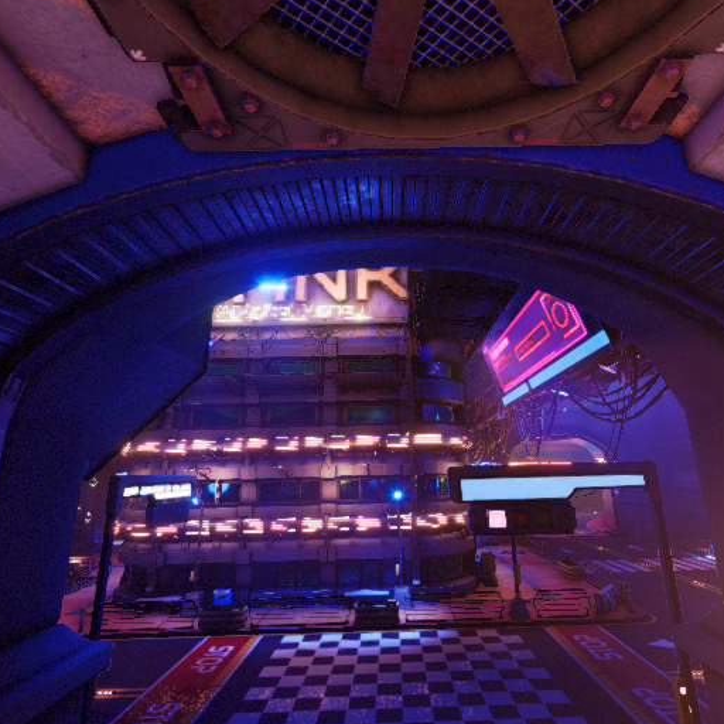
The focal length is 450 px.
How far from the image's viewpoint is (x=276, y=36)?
173 inches

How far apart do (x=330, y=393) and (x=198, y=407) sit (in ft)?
28.7

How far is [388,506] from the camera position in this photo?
28.0m

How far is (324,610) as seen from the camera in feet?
84.9

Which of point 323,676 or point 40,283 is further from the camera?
point 323,676

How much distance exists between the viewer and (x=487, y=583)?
2926 centimetres

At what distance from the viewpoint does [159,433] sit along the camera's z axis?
2977 cm

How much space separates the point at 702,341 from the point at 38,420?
12694 mm

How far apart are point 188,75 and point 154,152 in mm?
2306

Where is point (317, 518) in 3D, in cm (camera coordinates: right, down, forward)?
(-251, 914, 2748)

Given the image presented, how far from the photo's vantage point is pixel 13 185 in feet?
18.8

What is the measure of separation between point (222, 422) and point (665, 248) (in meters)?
28.1

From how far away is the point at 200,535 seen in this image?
2735cm

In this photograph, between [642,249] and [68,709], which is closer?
[642,249]

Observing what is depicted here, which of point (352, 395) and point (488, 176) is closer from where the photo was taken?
point (488, 176)

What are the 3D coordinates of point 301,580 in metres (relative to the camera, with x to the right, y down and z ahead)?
(-3.46, 12.96, 28.07)

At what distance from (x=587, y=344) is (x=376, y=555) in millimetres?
18393

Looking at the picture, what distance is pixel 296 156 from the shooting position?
19.5ft

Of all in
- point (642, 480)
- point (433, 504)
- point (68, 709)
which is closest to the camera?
point (68, 709)

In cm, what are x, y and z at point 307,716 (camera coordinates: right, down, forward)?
(-165, 1119, 1513)

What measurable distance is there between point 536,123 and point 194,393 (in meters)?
28.8

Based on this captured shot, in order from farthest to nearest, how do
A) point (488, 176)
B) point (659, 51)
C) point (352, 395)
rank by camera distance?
point (352, 395) > point (488, 176) > point (659, 51)

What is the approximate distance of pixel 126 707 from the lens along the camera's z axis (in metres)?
16.5
